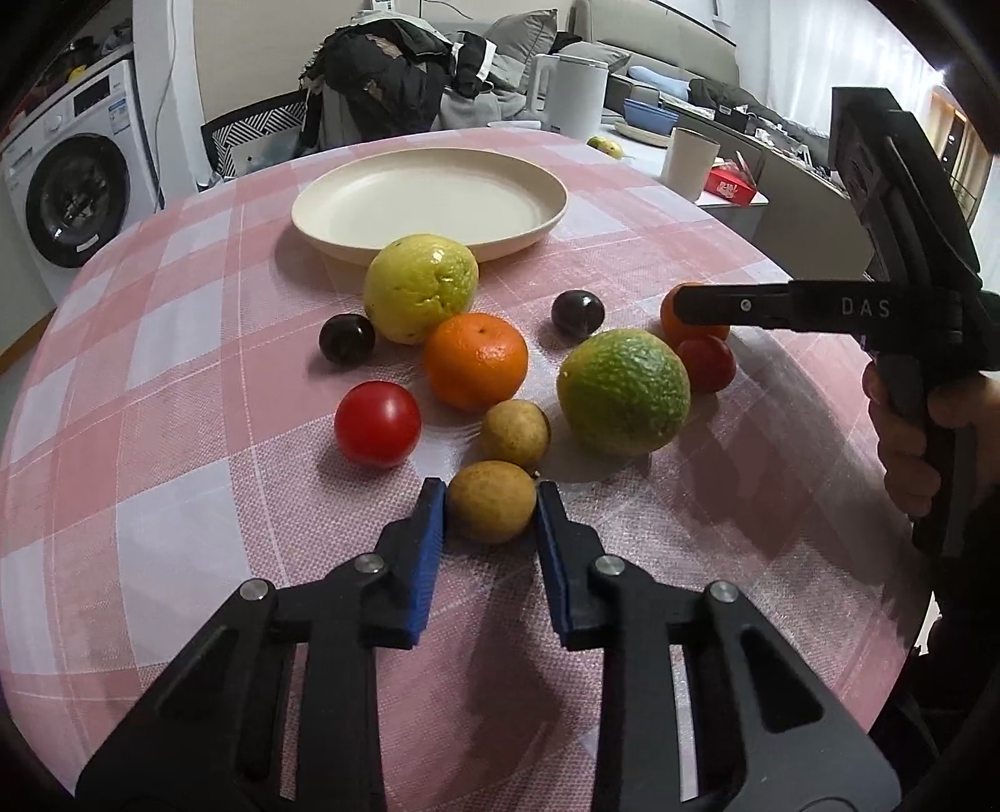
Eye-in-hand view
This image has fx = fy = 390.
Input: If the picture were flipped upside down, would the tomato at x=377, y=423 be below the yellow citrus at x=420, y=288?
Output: no
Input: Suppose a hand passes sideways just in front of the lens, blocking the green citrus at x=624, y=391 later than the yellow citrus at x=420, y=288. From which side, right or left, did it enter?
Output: left
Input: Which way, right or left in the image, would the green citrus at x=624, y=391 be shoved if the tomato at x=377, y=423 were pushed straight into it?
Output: right
